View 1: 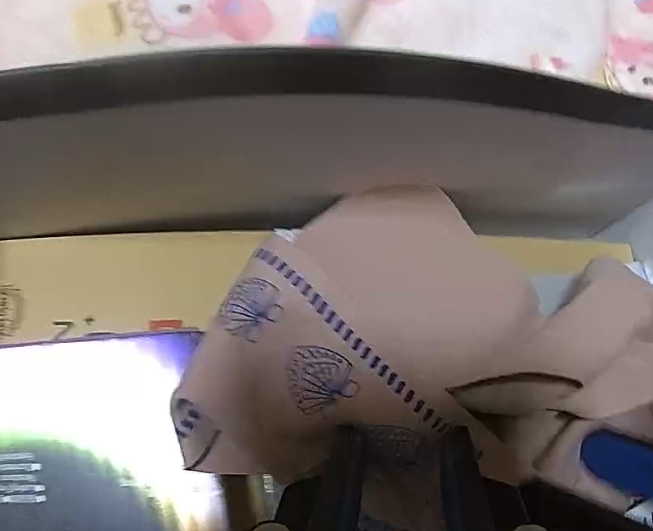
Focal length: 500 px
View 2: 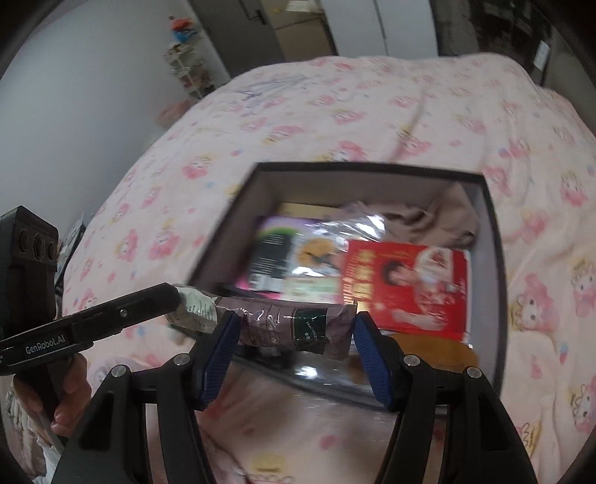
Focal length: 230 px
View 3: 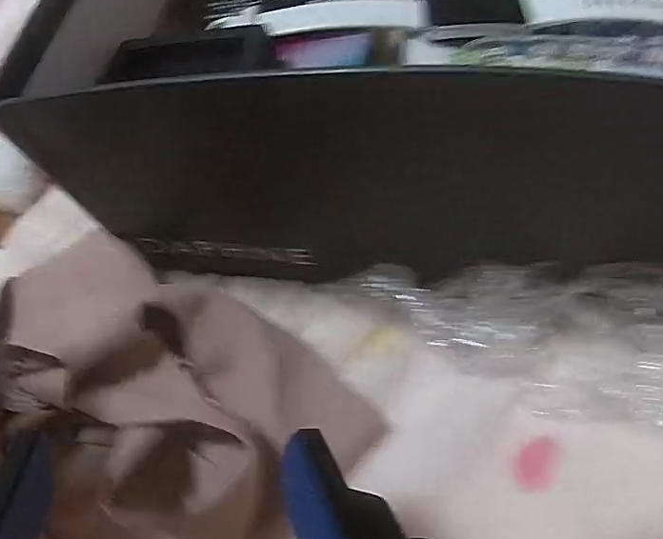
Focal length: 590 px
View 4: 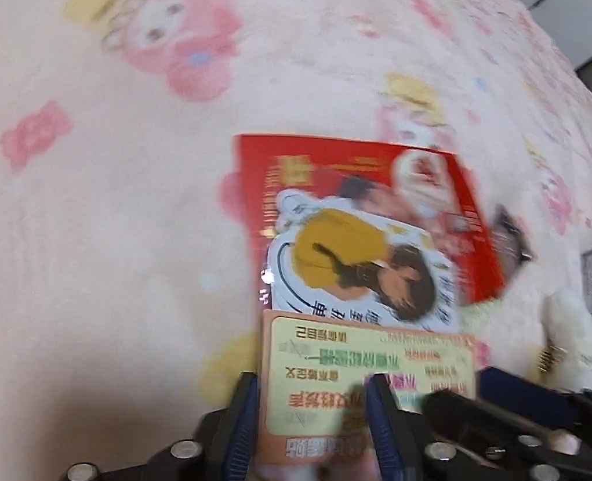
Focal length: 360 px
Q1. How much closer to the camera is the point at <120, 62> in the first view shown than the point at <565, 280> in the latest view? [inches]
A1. 5.3 inches

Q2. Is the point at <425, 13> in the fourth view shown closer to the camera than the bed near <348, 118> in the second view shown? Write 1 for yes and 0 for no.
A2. 1

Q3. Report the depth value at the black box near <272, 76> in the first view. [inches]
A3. 4.2 inches

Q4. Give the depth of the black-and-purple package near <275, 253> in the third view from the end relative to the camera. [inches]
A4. 11.1 inches

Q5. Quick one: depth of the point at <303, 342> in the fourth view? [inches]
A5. 4.6 inches

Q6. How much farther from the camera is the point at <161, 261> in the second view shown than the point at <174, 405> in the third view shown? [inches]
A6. 9.3 inches

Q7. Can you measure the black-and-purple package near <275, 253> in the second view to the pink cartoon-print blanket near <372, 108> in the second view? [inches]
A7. 17.9 inches

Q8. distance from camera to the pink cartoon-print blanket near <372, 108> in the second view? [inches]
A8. 18.1 inches

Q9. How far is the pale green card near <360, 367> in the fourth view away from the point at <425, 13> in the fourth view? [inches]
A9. 11.8 inches

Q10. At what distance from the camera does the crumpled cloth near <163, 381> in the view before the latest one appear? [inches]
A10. 7.0 inches

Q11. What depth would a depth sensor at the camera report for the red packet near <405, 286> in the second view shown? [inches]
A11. 8.0 inches

